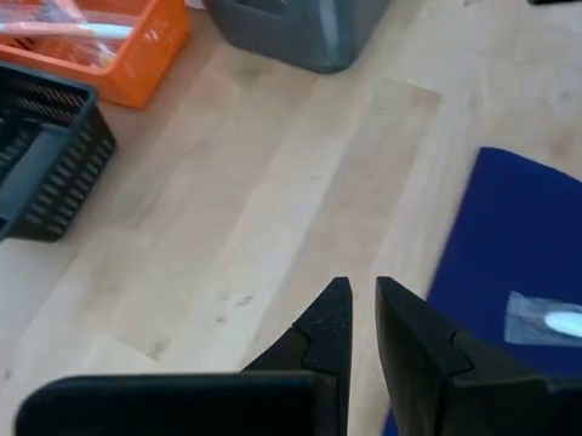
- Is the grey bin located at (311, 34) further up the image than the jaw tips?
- yes
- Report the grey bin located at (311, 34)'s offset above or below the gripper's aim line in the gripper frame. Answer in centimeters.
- up 8.5 centimetres
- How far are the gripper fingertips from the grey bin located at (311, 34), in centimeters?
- 21.9 centimetres
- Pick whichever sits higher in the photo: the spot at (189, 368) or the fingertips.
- the fingertips
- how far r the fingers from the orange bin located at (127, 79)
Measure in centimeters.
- 24.9 centimetres
